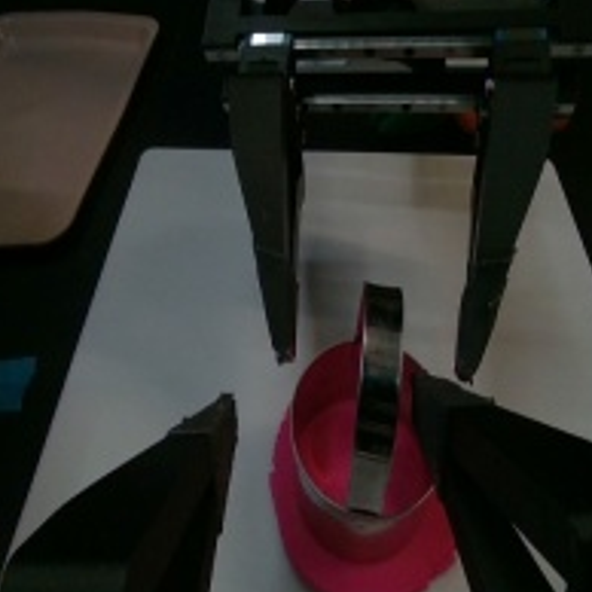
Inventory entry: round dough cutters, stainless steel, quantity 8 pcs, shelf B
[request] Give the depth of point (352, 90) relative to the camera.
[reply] 171 millimeters
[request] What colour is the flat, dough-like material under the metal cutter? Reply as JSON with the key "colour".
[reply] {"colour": "pink"}
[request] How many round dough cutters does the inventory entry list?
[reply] 8 pcs
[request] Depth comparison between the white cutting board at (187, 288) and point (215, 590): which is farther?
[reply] the white cutting board at (187, 288)
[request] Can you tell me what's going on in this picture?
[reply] Dark gripper fingers surround a round metal cutter with an arched handle, which sits on a flat piece of bright dough-like material on a white board.
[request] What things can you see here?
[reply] A round metal cutter with a handle, some flattened dough-like material, a white board, a tan tray, a piece of tape and dark gripper fingers.
